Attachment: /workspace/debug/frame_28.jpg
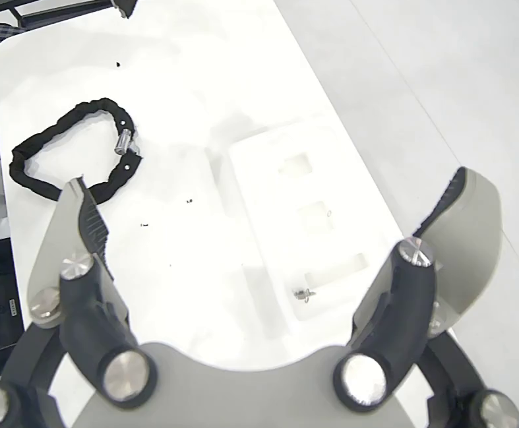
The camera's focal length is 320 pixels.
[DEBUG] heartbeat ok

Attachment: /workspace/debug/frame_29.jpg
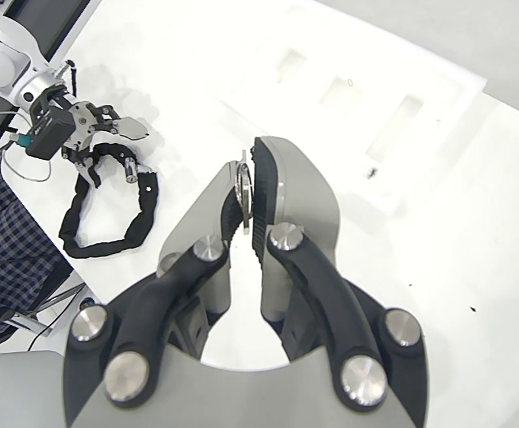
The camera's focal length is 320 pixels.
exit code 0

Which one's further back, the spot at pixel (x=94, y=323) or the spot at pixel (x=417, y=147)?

the spot at pixel (x=417, y=147)

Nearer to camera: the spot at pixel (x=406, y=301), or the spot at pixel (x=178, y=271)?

the spot at pixel (x=178, y=271)

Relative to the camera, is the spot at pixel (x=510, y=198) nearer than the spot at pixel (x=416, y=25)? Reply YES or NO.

YES

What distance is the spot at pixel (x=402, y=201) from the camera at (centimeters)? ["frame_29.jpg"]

approximately 42.4 centimeters

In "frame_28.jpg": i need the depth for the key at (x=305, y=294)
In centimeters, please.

approximately 48.5 centimeters

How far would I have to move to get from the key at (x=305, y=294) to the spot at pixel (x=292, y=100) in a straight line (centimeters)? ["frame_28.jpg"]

approximately 34.4 centimeters

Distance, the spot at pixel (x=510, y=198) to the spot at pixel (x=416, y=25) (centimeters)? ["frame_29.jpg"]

approximately 89.9 centimeters

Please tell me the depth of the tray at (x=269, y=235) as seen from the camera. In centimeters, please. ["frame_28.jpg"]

approximately 53.1 centimeters

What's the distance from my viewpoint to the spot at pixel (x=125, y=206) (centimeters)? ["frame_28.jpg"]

approximately 52.9 centimeters

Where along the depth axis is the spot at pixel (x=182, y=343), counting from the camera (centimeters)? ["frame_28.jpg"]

approximately 49.6 centimeters

